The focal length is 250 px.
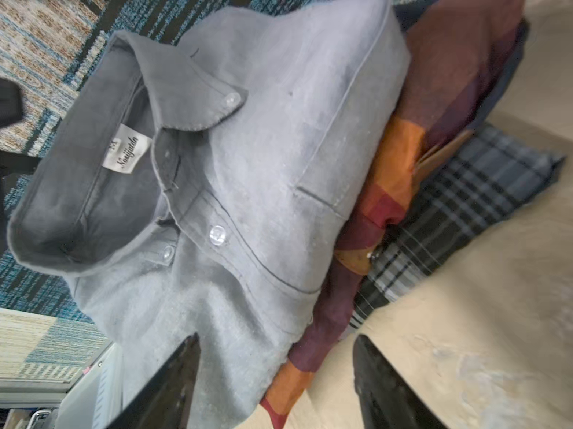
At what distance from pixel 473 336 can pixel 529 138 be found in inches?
5.15

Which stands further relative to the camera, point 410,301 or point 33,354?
point 33,354

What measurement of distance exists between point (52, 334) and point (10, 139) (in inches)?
13.95

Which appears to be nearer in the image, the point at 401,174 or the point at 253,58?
the point at 401,174

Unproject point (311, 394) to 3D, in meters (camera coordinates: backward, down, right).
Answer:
(-0.196, 0.132, 0.019)

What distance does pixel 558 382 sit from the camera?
0.416 feet

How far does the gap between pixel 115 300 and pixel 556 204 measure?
0.302m

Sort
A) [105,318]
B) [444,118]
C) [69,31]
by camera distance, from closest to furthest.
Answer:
[444,118] → [105,318] → [69,31]

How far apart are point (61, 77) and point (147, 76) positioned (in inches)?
7.60

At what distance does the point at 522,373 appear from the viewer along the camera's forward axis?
0.442 feet

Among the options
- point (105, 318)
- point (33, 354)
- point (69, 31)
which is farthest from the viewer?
point (33, 354)

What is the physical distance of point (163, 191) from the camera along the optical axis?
143 mm

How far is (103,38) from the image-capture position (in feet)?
0.804

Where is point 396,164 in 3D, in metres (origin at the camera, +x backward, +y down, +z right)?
(-0.123, -0.023, 0.053)

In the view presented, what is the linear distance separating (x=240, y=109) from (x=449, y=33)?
11.4cm

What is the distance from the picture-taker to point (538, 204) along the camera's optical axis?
0.158 meters

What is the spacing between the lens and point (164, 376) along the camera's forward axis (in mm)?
71

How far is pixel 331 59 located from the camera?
0.369 ft

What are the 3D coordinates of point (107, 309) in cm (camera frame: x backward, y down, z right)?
(-18.9, 7.0, -14.1)

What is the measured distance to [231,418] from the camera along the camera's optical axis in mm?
160

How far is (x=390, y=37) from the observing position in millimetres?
112

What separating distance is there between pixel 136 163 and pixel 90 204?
43mm

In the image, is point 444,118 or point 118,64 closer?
point 444,118
